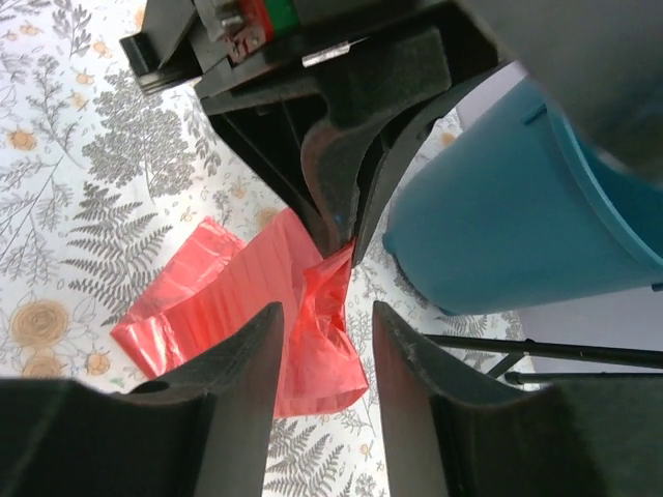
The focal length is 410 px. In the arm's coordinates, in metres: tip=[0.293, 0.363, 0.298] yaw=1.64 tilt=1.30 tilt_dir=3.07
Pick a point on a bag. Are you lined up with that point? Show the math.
Bag: at (318, 362)
Going straight down, the gripper lands at: (305, 317)
Offset right in the image ≈ 0.006 m
Offset up in the image ≈ -0.018 m
Image right, in the arm's axes = (cos(yaw), sin(yaw)) = (cos(1.64), sin(1.64)) = (-0.069, 0.998)
Image up, in the arm's axes = (-sin(yaw), cos(yaw)) = (-0.998, -0.069)
Move = offset right × image right + offset up × image up = 0.006 × (-0.069, 0.998) + (-0.018) × (-0.998, -0.069) = (0.018, 0.007) m
New position = tip + move = (0.293, 0.363) + (0.018, 0.007) = (0.311, 0.370) m
Distance to move = √(0.018² + 0.007²) = 0.019 m
Lined up (within 0.02 m)? 0.019 < 0.02, so yes
